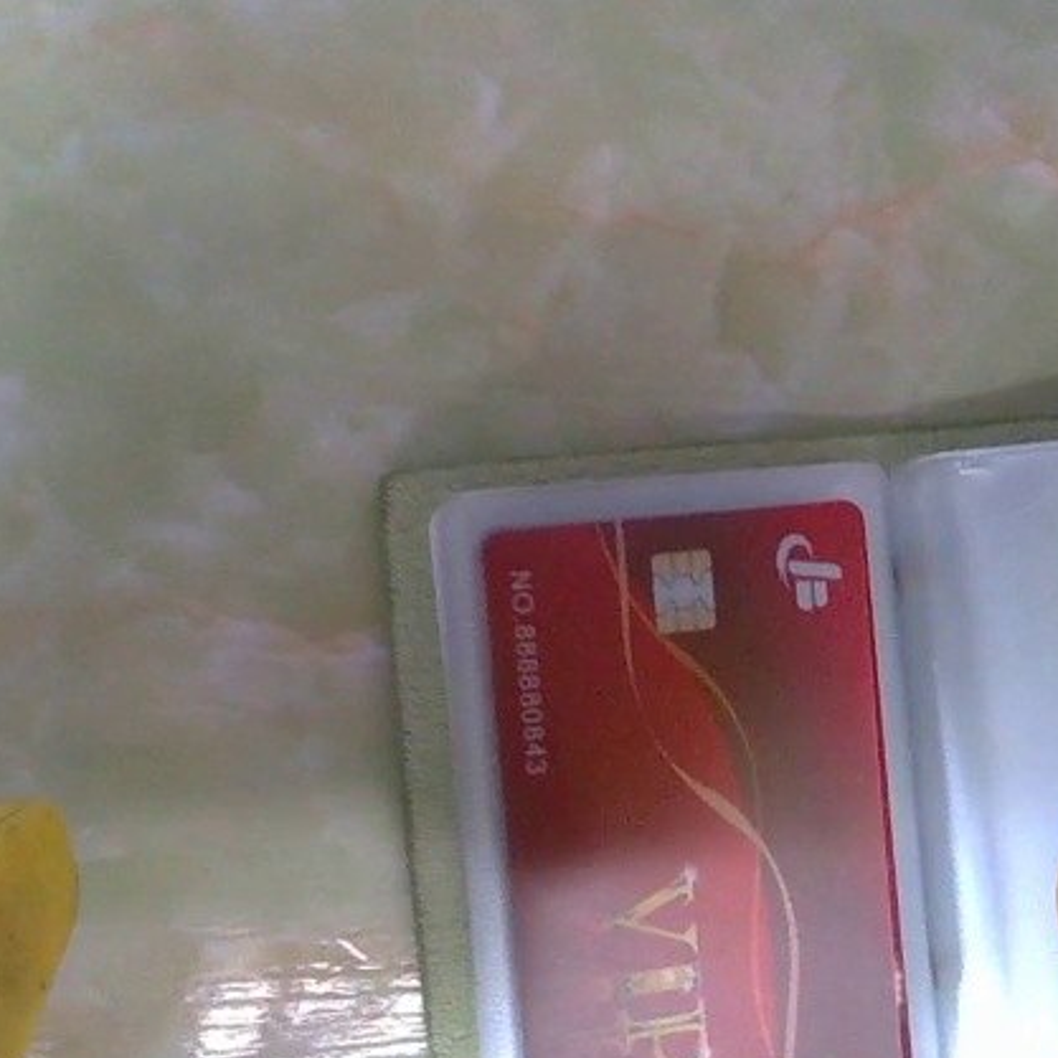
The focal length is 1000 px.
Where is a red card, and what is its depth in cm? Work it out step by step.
Pixel: (686, 673)
Edge pixels: (505, 824), (885, 793)
Size in the image = sqrt((885 - 505)**2 + (824 - 793)**2) = 381 px
Actual size ~ 5.3 cm
Depth = focal length * actual size / size in the image = 1000 * 5.3 / 381 = 13.9 cm
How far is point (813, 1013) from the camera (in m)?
0.138
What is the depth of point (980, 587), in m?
0.146
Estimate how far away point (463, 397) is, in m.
0.146
